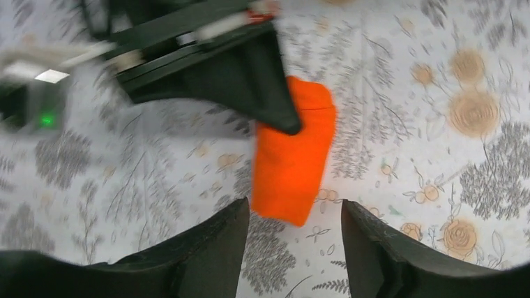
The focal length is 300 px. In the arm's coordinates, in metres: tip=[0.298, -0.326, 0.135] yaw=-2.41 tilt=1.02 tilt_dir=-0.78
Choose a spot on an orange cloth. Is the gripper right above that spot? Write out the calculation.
Orange cloth: at (290, 156)
Spot straight below the gripper: (305, 210)
Offset right in the picture ≈ -0.011 m
Offset up in the picture ≈ 0.039 m
Picture right, in the arm's axes = (cos(yaw), sin(yaw)) = (cos(-2.41), sin(-2.41)) = (-0.744, -0.668)
Picture up, in the arm's axes = (-sin(yaw), cos(yaw)) = (0.668, -0.744)
Move = offset right × picture right + offset up × picture up = -0.011 × (-0.744, -0.668) + 0.039 × (0.668, -0.744) = (0.034, -0.022) m
Goal = tip + move = (0.298, -0.326) + (0.034, -0.022) = (0.332, -0.348) m
Length of the move = √(0.034² + (-0.022)²) = 0.040 m
Lined up (within 0.02 m)? 0.040 ≥ 0.02, so no
